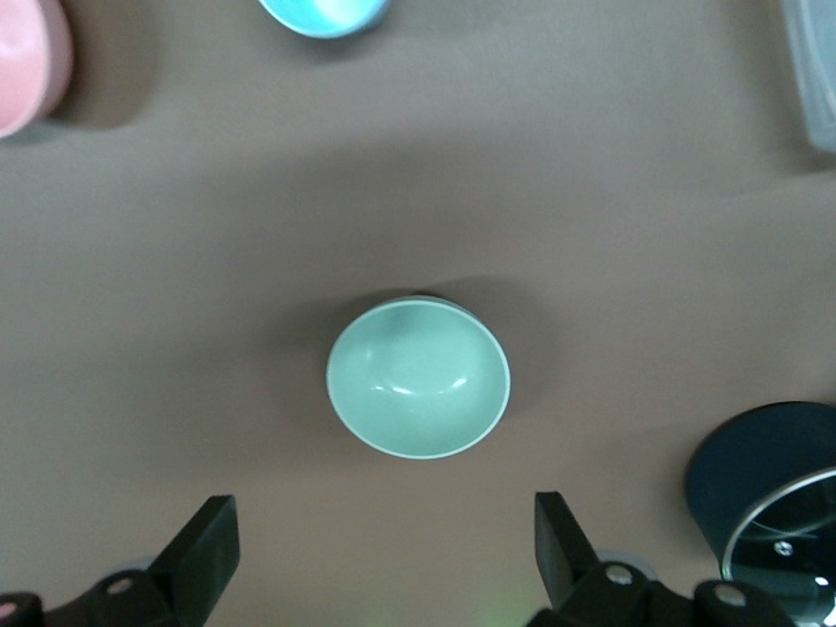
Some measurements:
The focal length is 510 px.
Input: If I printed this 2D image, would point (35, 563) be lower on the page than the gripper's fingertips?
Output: yes
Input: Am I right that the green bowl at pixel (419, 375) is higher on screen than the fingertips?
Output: yes
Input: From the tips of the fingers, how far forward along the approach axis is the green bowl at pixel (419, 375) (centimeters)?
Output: 25.7 cm
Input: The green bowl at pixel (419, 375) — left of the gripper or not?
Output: no
